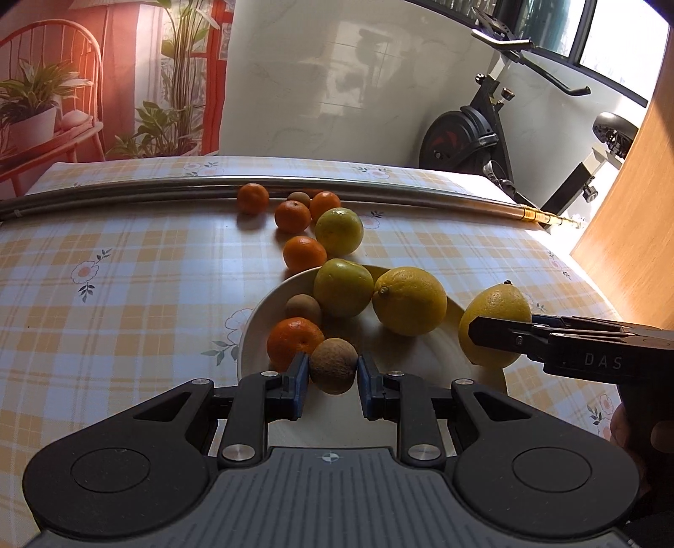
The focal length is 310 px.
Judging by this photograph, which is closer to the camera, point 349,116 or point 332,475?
point 332,475

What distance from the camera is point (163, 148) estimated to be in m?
0.87

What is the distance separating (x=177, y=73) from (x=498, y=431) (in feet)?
3.63

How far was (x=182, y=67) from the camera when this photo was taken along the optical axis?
2.416 feet

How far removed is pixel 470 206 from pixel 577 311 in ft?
0.76

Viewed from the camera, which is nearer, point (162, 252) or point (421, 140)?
point (162, 252)

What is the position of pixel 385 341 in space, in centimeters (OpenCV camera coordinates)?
(4.2, 4.5, 24.5)

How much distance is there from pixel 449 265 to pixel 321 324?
0.18 m

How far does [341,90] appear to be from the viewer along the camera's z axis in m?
1.24

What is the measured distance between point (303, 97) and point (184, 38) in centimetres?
65.2

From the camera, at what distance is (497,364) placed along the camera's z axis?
184 mm

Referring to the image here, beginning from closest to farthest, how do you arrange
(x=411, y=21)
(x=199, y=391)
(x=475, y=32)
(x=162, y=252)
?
(x=199, y=391) → (x=162, y=252) → (x=475, y=32) → (x=411, y=21)

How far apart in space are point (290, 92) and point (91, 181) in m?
1.11

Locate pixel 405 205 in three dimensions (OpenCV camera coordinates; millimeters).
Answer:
(103, -112, 425)

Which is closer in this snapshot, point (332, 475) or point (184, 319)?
point (332, 475)

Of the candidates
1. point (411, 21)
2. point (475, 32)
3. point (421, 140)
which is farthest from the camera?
point (421, 140)

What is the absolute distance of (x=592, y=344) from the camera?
0.11m

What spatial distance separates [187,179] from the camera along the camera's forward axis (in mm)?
322

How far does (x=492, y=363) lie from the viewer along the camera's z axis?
18.6cm

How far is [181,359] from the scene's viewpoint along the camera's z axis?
201 mm

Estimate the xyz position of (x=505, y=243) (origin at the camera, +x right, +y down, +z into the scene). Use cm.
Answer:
(26.2, -6.2, 42.1)

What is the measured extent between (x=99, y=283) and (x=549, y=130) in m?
1.51

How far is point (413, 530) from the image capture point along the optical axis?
39 millimetres
